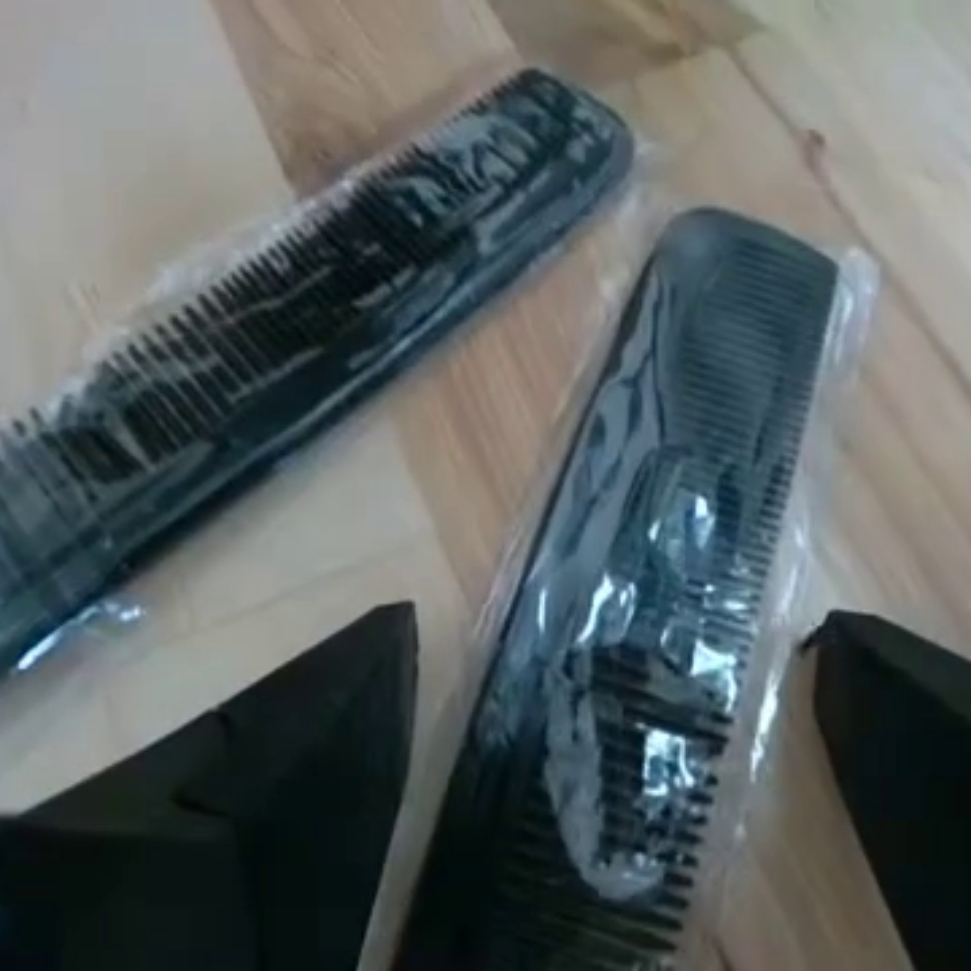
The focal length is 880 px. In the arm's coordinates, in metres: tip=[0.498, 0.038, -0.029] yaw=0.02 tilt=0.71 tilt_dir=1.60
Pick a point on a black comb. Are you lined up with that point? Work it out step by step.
Black comb: pixel (39, 521)
Going straight down, the gripper lands at: (620, 637)
Offset right in the picture ≈ -0.062 m
Offset up in the picture ≈ 0.008 m
Picture right, in the arm's axes = (cos(yaw), sin(yaw)) = (cos(0.02), sin(0.02)) = (1.000, 0.020)
Picture up, in the arm's axes = (-sin(yaw), cos(yaw)) = (-0.020, 1.000)
Move = offset right × picture right + offset up × picture up = -0.062 × (1.000, 0.020) + 0.008 × (-0.020, 1.000) = (-0.062, 0.007) m
Target = tip + move = (0.498, 0.038) + (-0.062, 0.007) = (0.436, 0.045) m
Distance to move = √((-0.062)² + 0.007²) = 0.062 m
Lined up (within 0.02 m)? 0.062 ≥ 0.02, so no
